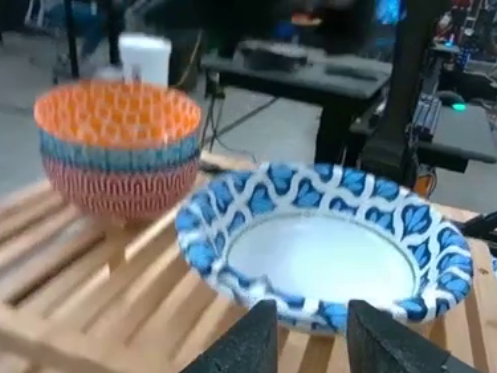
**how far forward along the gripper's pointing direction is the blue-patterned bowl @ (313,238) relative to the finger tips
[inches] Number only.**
7.9

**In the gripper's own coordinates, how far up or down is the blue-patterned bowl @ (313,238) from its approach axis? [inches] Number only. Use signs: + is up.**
-1.9

